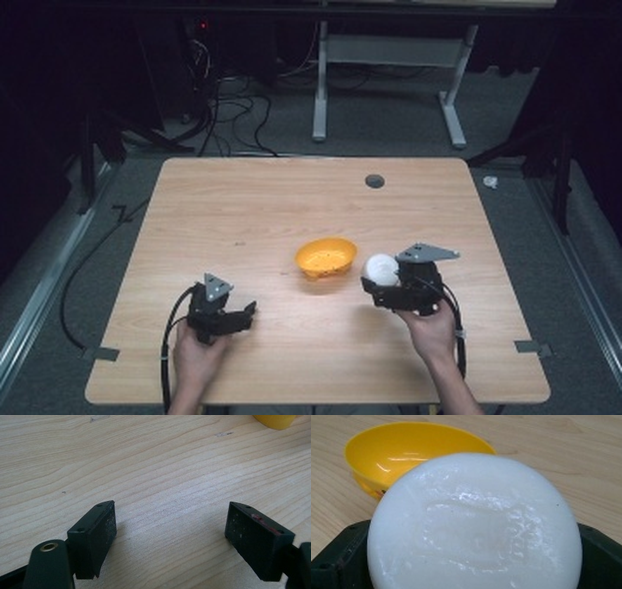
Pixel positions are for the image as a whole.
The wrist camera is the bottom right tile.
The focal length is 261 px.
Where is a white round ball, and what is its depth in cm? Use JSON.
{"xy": [474, 555], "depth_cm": 7.1}
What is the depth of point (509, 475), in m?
0.080
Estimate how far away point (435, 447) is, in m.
0.225
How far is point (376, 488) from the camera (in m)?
0.190
